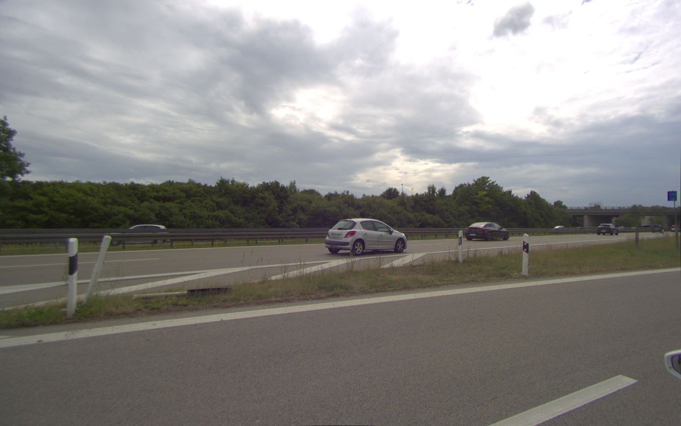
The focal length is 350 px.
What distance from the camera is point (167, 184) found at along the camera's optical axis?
3920 centimetres

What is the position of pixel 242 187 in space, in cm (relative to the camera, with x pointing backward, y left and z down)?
(-4428, 1281, -345)

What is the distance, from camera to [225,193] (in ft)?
137

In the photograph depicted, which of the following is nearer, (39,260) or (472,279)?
(472,279)

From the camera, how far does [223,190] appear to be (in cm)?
4376

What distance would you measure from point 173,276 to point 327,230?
6.09 m

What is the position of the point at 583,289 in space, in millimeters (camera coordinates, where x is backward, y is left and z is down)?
(-7219, -4981, 1473)

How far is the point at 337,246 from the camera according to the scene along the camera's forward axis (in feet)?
43.7

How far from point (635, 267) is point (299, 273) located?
10.1 meters

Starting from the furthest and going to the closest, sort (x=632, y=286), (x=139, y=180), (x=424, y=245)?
1. (x=139, y=180)
2. (x=424, y=245)
3. (x=632, y=286)

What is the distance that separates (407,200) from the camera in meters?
65.6

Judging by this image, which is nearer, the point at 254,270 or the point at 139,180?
the point at 254,270

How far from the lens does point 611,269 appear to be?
10.2 meters

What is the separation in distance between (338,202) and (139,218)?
84.3ft

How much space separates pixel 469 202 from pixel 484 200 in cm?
318

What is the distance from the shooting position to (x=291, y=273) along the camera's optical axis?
8479 millimetres

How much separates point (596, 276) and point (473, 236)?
18.4 metres

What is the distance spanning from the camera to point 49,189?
30298 millimetres

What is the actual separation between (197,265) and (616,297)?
32.1ft

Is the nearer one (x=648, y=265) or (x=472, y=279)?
(x=472, y=279)

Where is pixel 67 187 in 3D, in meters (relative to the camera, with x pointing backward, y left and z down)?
(-29.81, 23.56, -2.28)

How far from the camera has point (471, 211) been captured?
246ft

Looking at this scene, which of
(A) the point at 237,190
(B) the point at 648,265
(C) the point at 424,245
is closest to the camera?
(B) the point at 648,265
